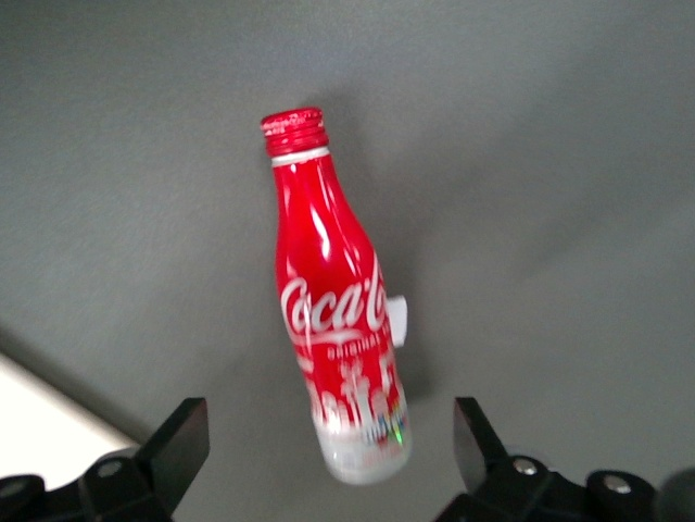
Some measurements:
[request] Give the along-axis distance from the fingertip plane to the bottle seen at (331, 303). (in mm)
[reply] 27 mm.
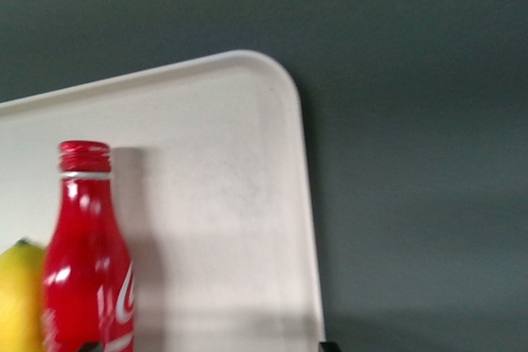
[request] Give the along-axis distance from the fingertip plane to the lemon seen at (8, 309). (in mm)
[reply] 63 mm.
